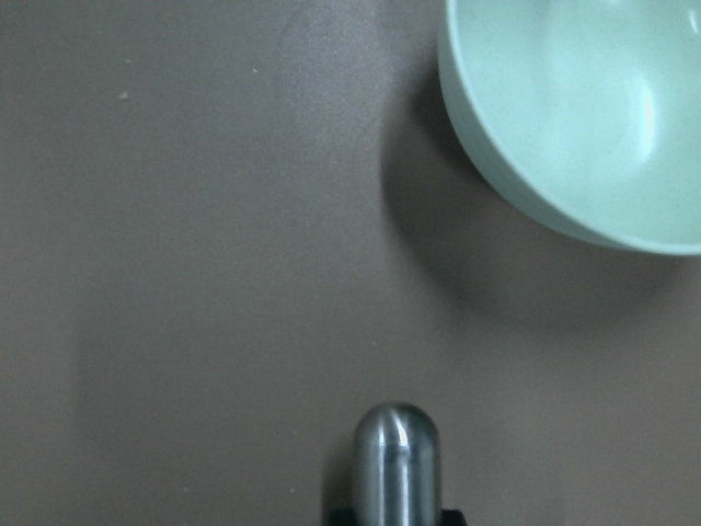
Looking at the pale green bowl @ (x=579, y=109) and the steel muddler @ (x=398, y=460), the one further back is the pale green bowl.
The range from the camera to pixel (x=528, y=470) is 18.5 cm.
From the lens, pixel (x=358, y=55) is about 19.3 cm away.
A string stretched from the steel muddler @ (x=398, y=460) to the pale green bowl @ (x=579, y=109) would measure 15.2 cm.
In camera coordinates, pixel (x=432, y=340) has a depth of 18.5 cm.
From where the picture was taken, pixel (x=414, y=339) is about 18.4 cm away.
From the viewpoint of this photo, pixel (x=679, y=44) is 19.5 cm away.
